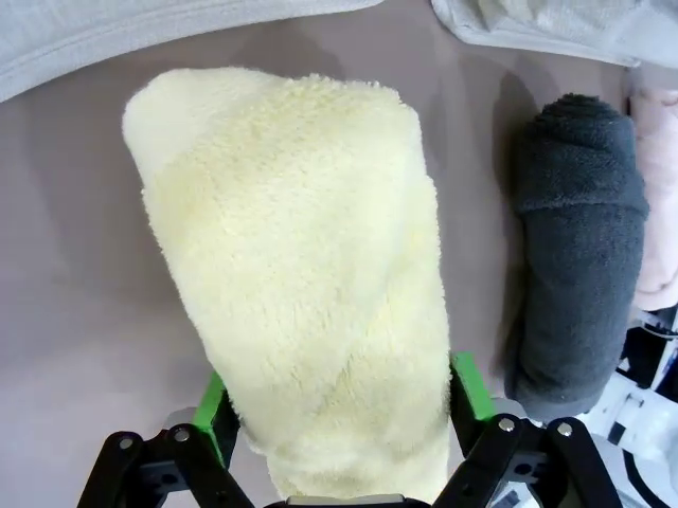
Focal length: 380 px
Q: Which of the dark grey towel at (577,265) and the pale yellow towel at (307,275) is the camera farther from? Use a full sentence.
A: Checking the dark grey towel at (577,265) against the pale yellow towel at (307,275), the farther from the camera turns out to be the dark grey towel.
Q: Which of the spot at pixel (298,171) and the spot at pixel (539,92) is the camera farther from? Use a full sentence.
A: Checking the spot at pixel (298,171) against the spot at pixel (539,92), the farther from the camera turns out to be the spot at pixel (539,92).
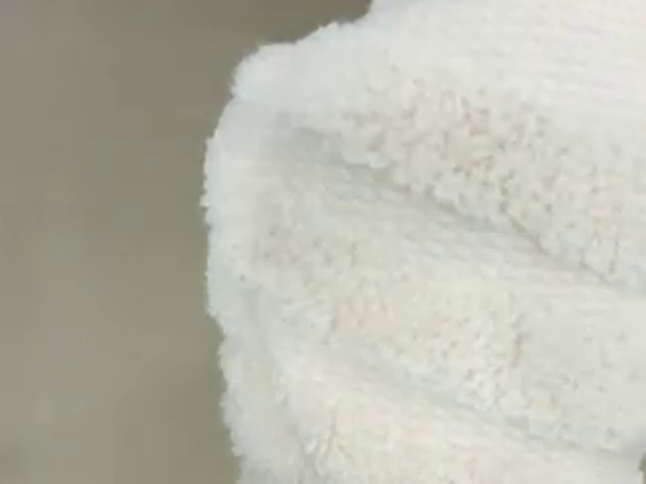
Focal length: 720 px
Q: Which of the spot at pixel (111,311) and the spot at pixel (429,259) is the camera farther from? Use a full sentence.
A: Checking the spot at pixel (111,311) against the spot at pixel (429,259), the farther from the camera turns out to be the spot at pixel (111,311).
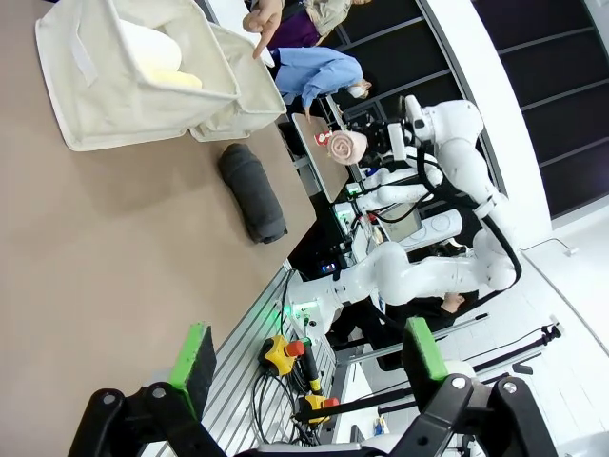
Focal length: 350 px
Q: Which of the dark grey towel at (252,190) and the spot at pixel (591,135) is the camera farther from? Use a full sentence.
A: Checking the dark grey towel at (252,190) against the spot at pixel (591,135), the farther from the camera turns out to be the spot at pixel (591,135).
